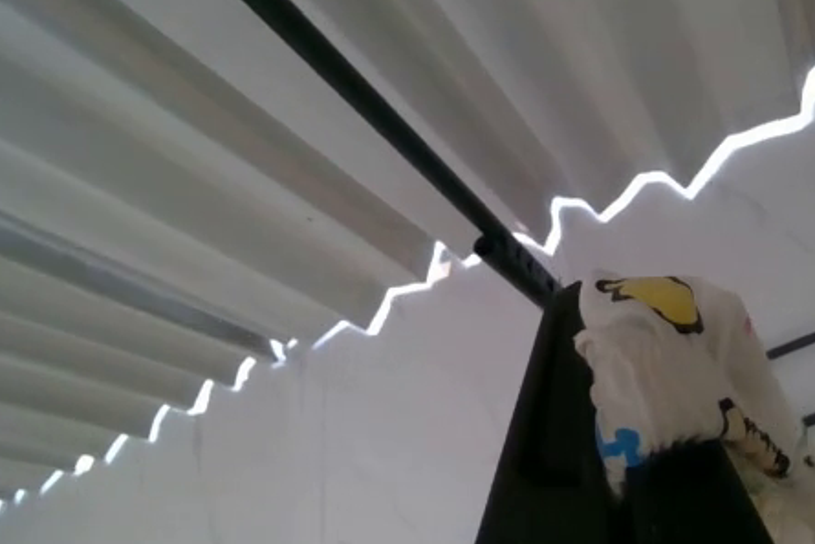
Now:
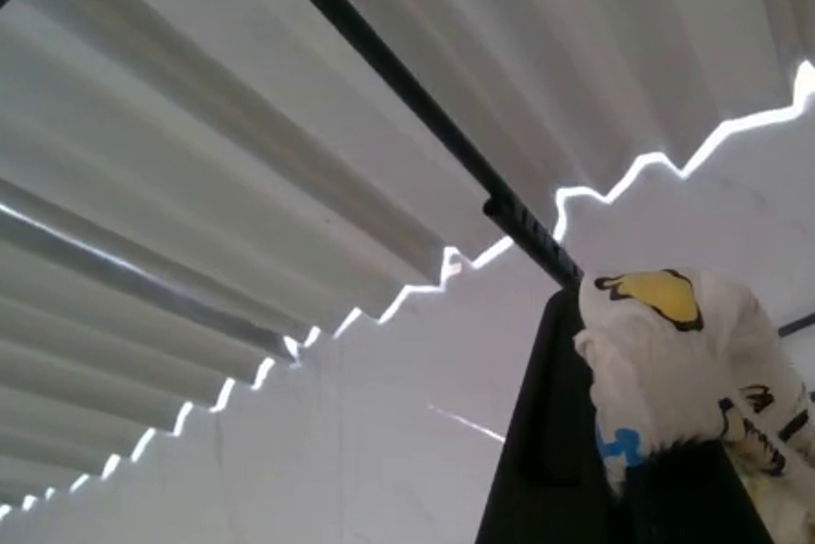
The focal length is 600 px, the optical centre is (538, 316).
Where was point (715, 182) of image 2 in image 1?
[717, 198]
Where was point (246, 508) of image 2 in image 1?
[226, 512]
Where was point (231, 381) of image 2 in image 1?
[210, 383]
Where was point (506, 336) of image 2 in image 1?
[495, 343]
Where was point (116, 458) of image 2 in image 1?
[89, 459]
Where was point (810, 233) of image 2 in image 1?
[810, 248]
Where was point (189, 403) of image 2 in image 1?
[166, 405]
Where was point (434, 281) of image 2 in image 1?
[422, 278]
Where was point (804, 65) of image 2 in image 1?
[814, 70]
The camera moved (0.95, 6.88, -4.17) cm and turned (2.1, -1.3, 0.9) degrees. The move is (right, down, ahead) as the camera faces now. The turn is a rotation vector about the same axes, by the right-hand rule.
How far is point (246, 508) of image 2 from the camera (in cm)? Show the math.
Same point in image 1: (226, 512)
Lens distortion: small
With the camera's turn undone = (226, 512) rotated by (-2.1, 1.3, -0.9) degrees = (243, 539)
Disparity in y = 539 - 508 = 31 px
Pixels from centre = 539 - 316 = 223 px
Depth = (focal length * move down - pixels from centre * move ahead) / disparity = (600 * 6.88 - 223 * (-4.17)) / 31 = (4128 - (-929.91)) / 31 = 5057.91 / 31 = 163.2 cm
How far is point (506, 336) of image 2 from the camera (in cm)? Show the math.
Same point in image 1: (495, 343)
Lens distortion: small
With the camera's turn undone = (495, 343) rotated by (-2.1, 1.3, -0.9) degrees = (509, 366)
Disparity in y = 366 - 336 = 30 px
Pixels from centre = 366 - 316 = 50 px
Depth = (focal length * move down - pixels from centre * move ahead) / disparity = (600 * 6.88 - 50 * (-4.17)) / 30 = (4128 - (-208.5)) / 30 = 4336.5 / 30 = 144.6 cm
